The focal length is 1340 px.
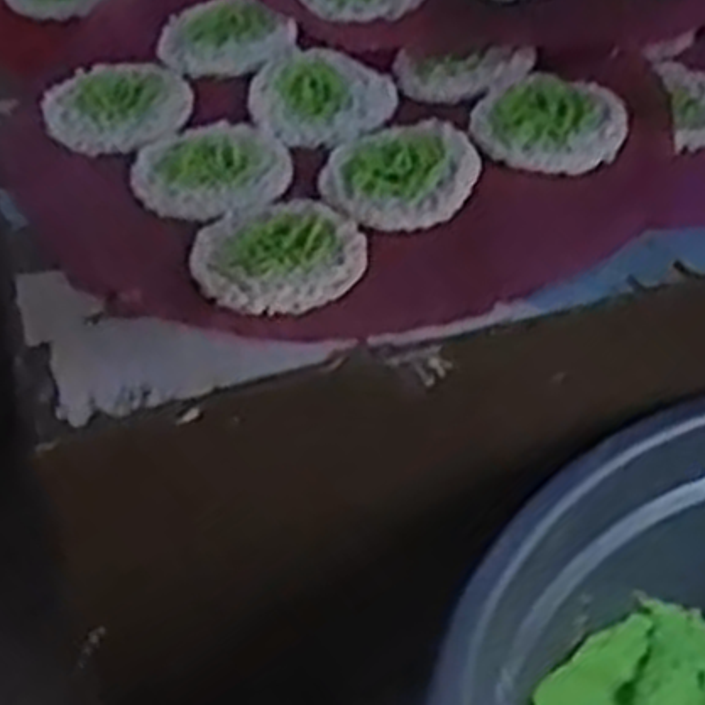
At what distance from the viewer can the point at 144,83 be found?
72.5 centimetres

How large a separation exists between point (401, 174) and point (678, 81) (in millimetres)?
170

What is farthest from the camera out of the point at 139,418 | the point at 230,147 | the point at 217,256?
the point at 230,147

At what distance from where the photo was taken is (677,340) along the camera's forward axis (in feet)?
2.042

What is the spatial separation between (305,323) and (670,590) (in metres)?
0.237

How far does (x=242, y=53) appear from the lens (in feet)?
2.439

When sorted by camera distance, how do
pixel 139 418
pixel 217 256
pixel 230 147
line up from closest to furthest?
pixel 139 418 → pixel 217 256 → pixel 230 147

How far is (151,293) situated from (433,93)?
20.7 cm

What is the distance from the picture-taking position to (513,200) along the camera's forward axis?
2.116 ft

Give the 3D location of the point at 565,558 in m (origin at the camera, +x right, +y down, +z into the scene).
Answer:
(0.096, 0.093, 0.608)

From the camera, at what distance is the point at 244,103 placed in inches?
27.91

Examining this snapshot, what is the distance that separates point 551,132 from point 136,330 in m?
0.233

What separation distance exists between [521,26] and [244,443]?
1.035 ft

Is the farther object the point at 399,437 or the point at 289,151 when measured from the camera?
the point at 289,151

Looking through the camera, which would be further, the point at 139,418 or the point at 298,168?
the point at 298,168

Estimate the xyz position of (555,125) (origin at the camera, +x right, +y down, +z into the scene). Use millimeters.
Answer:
(102, -114, 671)

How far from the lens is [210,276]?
1.980 ft

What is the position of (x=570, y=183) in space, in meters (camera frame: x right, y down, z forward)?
(0.107, -0.083, 0.656)

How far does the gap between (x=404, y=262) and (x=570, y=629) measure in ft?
0.609

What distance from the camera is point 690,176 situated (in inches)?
26.08

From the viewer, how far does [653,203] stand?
646 millimetres

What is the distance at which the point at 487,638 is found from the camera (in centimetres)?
56.2

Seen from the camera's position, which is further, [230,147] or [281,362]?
[230,147]
